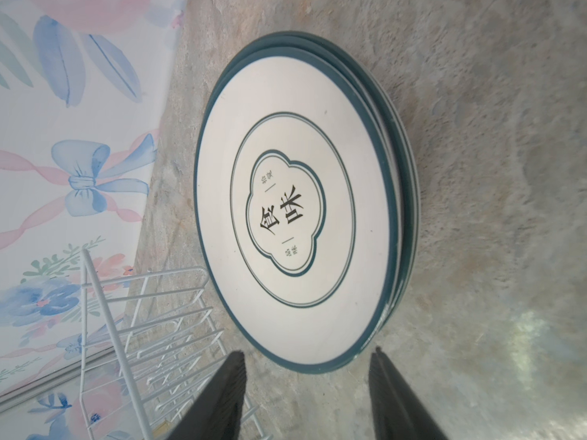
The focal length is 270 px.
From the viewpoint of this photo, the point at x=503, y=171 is 12 centimetres away.
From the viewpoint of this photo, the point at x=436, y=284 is 14 centimetres away.
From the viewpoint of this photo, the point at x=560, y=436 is 12 centimetres away.
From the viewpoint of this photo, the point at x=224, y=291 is 24 centimetres away.
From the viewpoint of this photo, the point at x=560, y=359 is 11 centimetres away.
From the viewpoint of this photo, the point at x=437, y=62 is 13 centimetres away.
